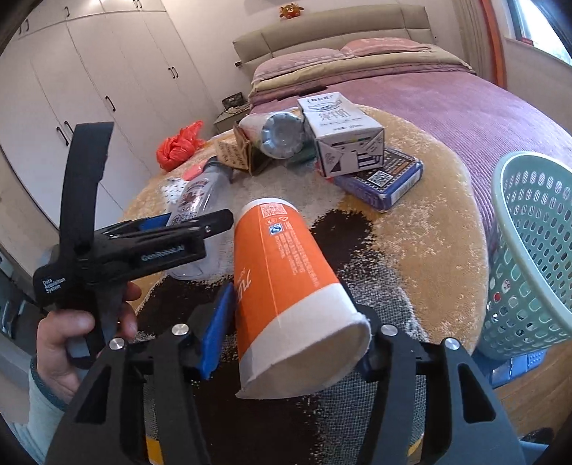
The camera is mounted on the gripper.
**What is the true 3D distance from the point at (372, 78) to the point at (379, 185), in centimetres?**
146.5

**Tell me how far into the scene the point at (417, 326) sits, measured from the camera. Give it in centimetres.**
10.5

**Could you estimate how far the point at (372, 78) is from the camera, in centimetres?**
114.0

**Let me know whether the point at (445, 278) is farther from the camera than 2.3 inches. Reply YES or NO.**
YES

